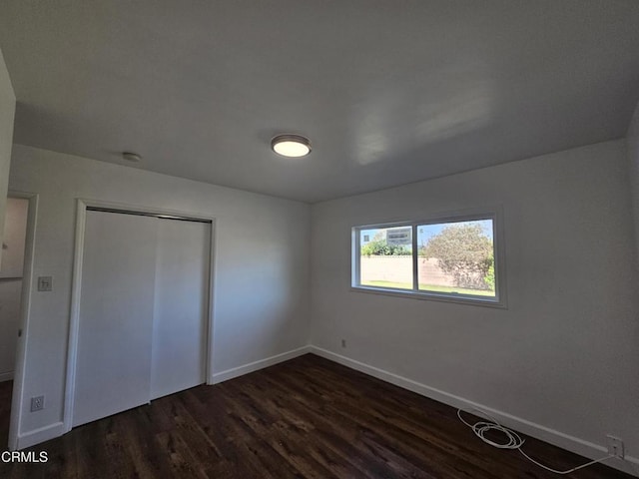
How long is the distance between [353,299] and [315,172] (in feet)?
6.41

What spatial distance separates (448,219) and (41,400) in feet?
13.9

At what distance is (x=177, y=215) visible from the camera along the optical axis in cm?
309

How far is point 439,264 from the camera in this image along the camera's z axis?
3.09 m

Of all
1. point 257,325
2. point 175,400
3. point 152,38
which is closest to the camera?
point 152,38

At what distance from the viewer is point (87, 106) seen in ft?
5.43

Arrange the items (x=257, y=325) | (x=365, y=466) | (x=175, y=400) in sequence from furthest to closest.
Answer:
1. (x=257, y=325)
2. (x=175, y=400)
3. (x=365, y=466)

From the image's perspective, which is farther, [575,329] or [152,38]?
[575,329]

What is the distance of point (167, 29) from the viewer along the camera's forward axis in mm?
1093

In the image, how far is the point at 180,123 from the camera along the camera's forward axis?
1.85 meters

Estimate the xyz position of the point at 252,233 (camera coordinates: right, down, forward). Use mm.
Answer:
(-975, -94, 3781)

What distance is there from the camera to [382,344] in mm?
3436

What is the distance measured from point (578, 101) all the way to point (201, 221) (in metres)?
3.61

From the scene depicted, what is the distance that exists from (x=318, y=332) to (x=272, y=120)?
3.46 meters

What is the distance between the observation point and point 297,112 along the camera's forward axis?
1695 millimetres

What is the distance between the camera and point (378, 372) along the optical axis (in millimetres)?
3434

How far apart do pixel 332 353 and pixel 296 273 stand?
1366 mm

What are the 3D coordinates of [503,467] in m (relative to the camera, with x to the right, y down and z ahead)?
(1.39, 1.72, 1.97)

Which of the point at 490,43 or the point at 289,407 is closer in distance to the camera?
the point at 490,43

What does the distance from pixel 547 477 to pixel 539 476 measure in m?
0.05

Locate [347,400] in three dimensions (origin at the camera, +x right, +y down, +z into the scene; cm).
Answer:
(32, 179, 290)

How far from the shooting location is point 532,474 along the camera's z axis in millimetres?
1907

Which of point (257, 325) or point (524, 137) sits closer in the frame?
point (524, 137)
